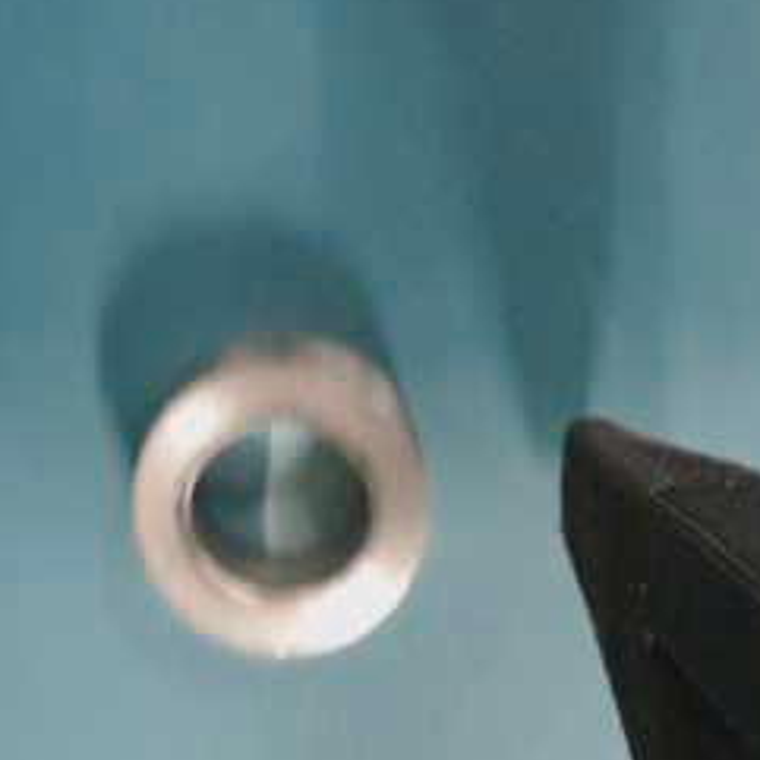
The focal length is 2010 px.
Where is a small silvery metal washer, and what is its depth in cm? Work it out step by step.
Position in the image: (266, 603)
Endpoints: (280, 339), (280, 657)
Span in pixels = 657 − 339 = 318 px
True span ≈ 2.3 cm
Distance from the camera = focal length × true span ÷ span in pixels = 2010 × 2.3 ÷ 318 = 14.5 cm
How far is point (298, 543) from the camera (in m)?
0.148
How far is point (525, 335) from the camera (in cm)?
14.6
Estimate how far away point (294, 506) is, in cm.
14.8
